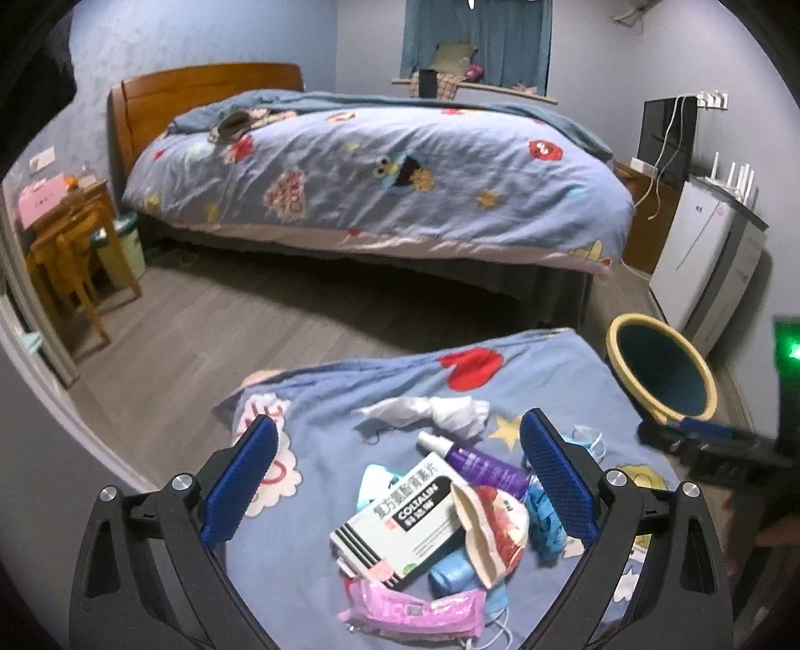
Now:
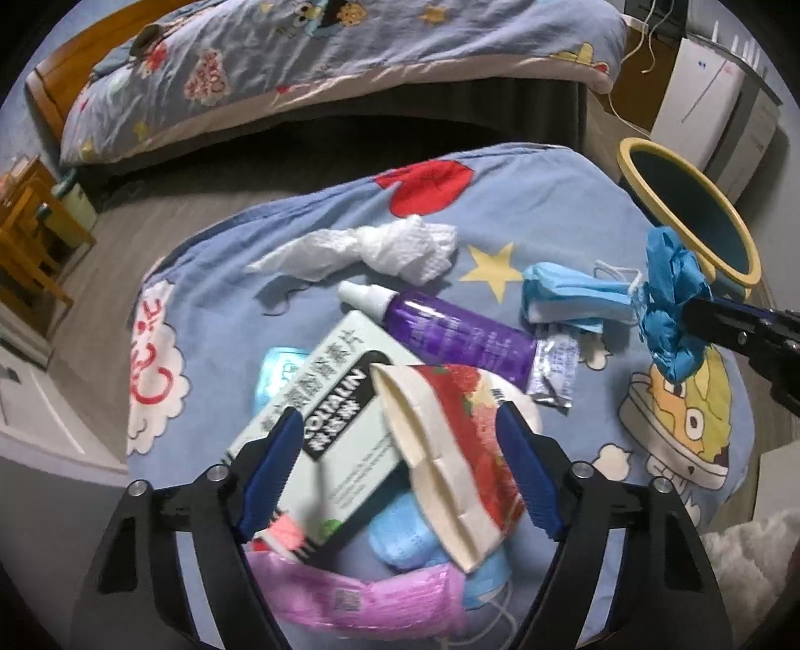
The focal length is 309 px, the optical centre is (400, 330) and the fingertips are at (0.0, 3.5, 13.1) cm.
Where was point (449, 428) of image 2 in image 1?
[484, 514]
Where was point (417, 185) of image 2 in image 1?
[466, 367]
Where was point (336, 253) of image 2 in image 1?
[417, 413]
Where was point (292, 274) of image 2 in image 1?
[383, 419]
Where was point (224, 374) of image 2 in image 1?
[330, 475]
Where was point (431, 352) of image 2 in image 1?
[471, 479]
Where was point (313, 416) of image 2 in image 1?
[407, 507]
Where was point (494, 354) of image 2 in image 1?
[506, 482]
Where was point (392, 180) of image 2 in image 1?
[450, 362]
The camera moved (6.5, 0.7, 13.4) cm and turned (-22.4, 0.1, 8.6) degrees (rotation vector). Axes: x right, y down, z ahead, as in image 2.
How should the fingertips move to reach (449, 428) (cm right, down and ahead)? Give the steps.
In image 1: (484, 514)
Lens distortion: too large to triangulate
Estimated depth ≈ 12.0 cm
Right of the camera ≈ 2.0 cm
Down from the camera ≈ 4.0 cm
From the fingertips = (right, down, depth) - fingertips = (2.0, 4.0, 12.0) - (0.0, 3.5, 13.1) = (2.0, 0.5, -1.1) cm
Between the fingers? maybe
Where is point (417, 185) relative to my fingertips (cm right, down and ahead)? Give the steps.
In image 1: (466, 367)
Lens distortion: too large to triangulate
Estimated depth ≈ 24.4 cm
Right of the camera ≈ 1.5 cm
Down from the camera ≈ -12.5 cm
From the fingertips = (right, down, depth) - fingertips = (1.5, -12.5, 24.4) - (0.0, 3.5, 13.1) = (1.5, -16.0, 11.3) cm
Between the fingers? no
